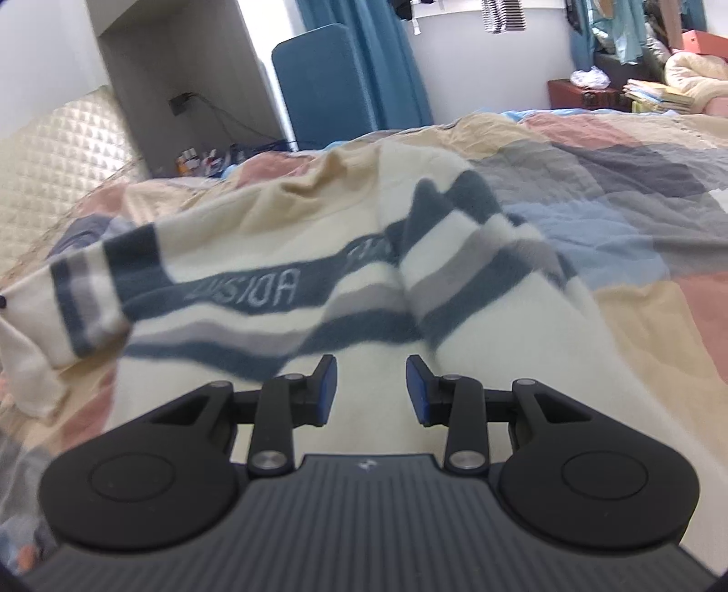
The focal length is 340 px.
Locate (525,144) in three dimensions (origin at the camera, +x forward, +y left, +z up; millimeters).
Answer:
(426, -223, 200)

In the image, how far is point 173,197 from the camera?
70.6 centimetres

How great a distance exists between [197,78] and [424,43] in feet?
4.30

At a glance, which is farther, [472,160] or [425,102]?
[425,102]

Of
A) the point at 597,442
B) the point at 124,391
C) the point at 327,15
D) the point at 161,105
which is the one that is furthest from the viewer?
the point at 327,15

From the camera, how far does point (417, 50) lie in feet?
5.50

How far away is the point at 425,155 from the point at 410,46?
180.6cm

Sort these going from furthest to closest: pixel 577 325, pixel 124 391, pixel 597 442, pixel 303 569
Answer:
pixel 124 391 → pixel 577 325 → pixel 597 442 → pixel 303 569

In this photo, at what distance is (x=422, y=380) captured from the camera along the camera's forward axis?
0.10 m

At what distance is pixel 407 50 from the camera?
1632 millimetres

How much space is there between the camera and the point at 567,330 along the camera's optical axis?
164 mm

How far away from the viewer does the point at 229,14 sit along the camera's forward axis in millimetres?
951

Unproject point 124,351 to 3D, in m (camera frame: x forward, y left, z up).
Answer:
(0.268, 0.247, -0.069)

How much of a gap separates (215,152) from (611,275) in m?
1.54

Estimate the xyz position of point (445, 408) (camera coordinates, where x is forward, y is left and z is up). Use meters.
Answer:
(0.089, -0.021, -0.036)

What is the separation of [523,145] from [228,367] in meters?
0.46

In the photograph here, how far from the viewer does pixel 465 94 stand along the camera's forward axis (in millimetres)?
1824

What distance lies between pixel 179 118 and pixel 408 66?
1296mm

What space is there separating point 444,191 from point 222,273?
26.7 cm

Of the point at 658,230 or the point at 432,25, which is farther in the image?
the point at 432,25

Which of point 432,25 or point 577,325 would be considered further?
point 432,25

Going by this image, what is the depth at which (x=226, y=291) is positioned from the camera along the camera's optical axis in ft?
1.13

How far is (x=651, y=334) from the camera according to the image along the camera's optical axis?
178 mm
